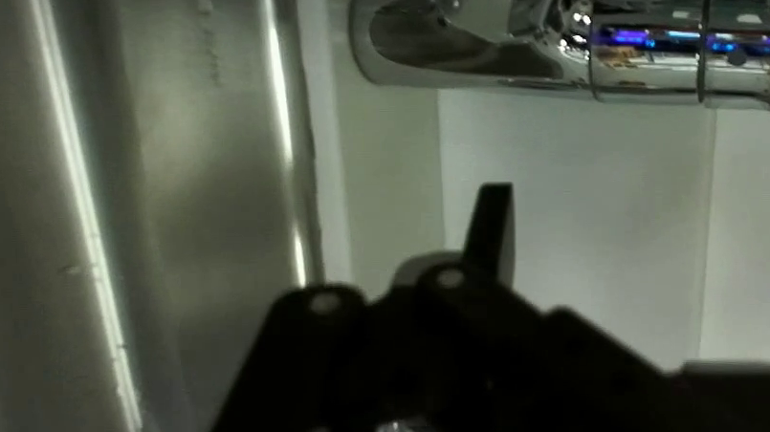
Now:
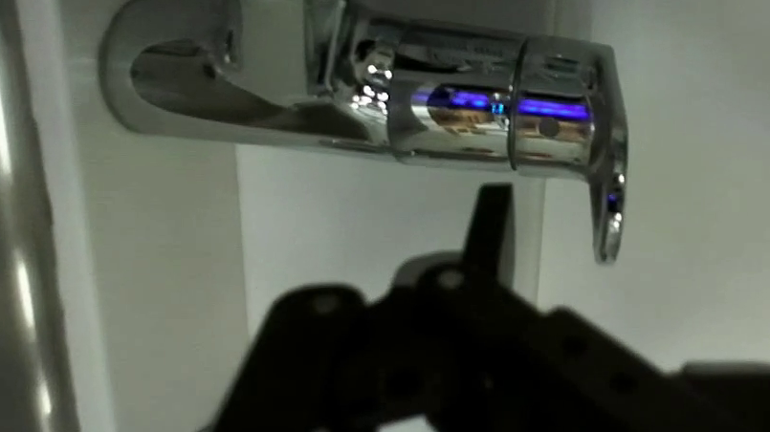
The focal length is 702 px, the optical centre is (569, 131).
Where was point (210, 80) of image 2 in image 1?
[442, 32]
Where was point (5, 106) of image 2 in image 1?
[284, 59]
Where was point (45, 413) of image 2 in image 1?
hidden
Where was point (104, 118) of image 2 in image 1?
[352, 72]
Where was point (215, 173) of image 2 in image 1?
[424, 125]
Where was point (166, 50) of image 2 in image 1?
[398, 10]
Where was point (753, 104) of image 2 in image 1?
out of view
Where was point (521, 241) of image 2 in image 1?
[693, 184]
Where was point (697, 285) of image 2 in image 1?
out of view
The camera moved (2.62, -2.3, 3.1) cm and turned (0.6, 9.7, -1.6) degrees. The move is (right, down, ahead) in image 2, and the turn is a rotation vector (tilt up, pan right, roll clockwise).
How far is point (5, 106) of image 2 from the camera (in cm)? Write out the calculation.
Match in image 1: (284, 59)
Lens distortion: small
Without the rotation = (284, 59) rotated by (-0.6, -9.7, 1.6) degrees = (137, 50)
Parallax in x = 137 - 5 = 132 px
Pixels from centre = 137 - 569 = -432 px
Depth = (focal length · move right - pixels from centre · move ahead) / parallax = (702 · 2.62 - (-432) · 3.1) / 132 = (1839.24 - (-1339.2)) / 132 = 3178.44 / 132 = 24.1 cm
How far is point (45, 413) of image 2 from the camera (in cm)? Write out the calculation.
Match in image 1: hidden, so can't triangulate
Estimated depth ≈ 28.1 cm
